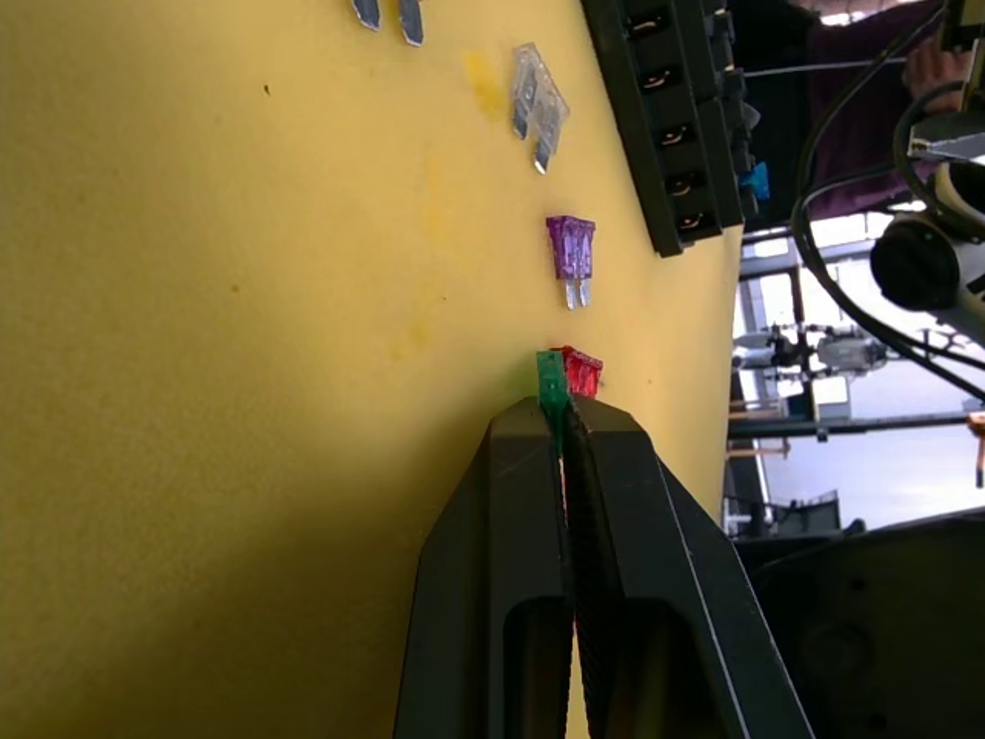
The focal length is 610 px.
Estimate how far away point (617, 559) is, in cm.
6.0
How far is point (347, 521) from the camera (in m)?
0.07
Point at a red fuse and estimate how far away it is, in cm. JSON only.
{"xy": [582, 370], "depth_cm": 12.2}
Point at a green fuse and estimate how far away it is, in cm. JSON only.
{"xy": [551, 377], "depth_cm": 10.3}
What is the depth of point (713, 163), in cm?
18.5
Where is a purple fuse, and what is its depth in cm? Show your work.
Location: (573, 234)
Endpoints: (570, 216), (570, 308)
Apparent size = 308 − 216 = 92 px
Actual size ≈ 1.9 cm
Distance from the camera = focal length × actual size ÷ apparent size = 610 × 1.9 ÷ 92 = 12.6 cm
